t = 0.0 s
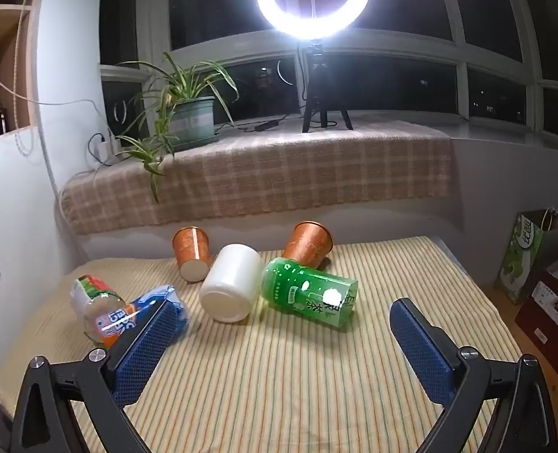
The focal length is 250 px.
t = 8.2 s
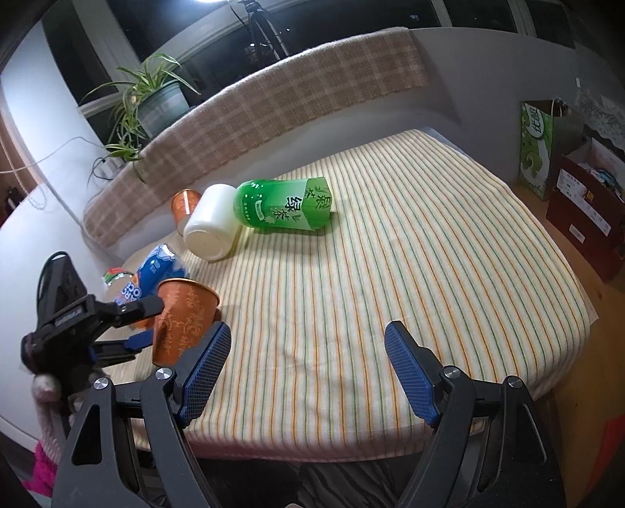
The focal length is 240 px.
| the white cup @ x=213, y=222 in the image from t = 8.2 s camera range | 28.3cm |
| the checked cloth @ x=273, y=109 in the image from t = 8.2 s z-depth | 36.7cm |
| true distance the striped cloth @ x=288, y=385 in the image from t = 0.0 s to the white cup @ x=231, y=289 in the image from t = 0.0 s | 13.3cm |
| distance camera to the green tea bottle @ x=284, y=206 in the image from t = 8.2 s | 25.1cm |
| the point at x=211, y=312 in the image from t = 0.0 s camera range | 31.5cm |
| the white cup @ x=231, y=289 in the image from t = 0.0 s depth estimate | 29.7cm |
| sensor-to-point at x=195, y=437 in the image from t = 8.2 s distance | 16.4cm |
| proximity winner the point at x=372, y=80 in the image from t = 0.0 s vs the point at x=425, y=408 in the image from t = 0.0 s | The point at x=425, y=408 in the image from t = 0.0 s |
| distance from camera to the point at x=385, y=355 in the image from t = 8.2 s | 15.9cm |
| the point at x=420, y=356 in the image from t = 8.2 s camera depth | 8.1cm |
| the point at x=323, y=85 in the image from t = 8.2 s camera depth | 34.0cm |
